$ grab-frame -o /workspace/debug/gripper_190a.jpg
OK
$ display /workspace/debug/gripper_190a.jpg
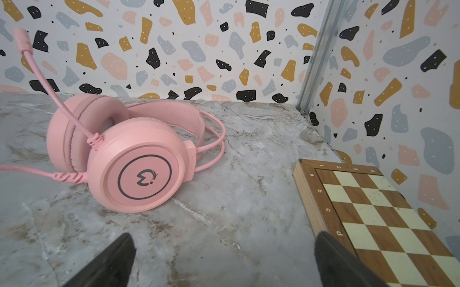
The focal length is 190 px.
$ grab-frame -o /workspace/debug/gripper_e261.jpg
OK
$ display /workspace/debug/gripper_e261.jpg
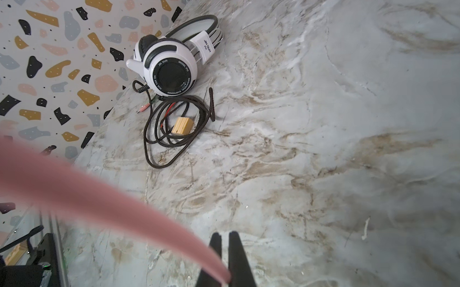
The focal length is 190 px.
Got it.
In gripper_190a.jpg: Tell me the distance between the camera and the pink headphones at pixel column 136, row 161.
The depth is 17.9 cm.

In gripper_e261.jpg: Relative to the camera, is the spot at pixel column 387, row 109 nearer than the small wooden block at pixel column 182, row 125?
Yes

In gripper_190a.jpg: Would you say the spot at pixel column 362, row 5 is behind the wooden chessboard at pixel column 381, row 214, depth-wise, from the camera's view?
Yes

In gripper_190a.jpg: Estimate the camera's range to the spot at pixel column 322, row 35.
The depth is 44.2 cm.

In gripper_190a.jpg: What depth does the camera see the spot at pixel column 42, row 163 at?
25.6 cm or so.

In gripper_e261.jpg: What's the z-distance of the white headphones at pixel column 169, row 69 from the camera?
It's roughly 31.7 cm from the lens.

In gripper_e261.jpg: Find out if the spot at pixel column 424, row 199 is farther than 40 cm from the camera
No

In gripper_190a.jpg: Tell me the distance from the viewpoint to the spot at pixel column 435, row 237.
20.8 cm or so.

